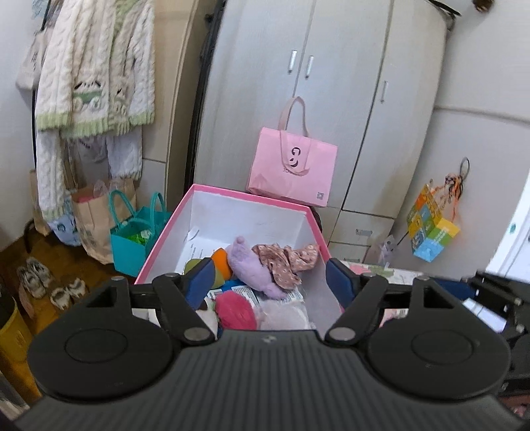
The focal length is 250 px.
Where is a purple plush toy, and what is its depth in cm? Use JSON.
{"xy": [247, 265], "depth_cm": 31.4}
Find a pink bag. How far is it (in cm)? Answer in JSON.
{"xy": [293, 167], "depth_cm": 94.9}
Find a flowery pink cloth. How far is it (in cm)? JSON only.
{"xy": [287, 262], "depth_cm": 31.9}
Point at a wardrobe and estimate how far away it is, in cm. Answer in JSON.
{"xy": [348, 99], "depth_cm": 95.5}
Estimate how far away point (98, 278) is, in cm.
100.7
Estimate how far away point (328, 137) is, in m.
1.022
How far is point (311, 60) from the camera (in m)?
0.882
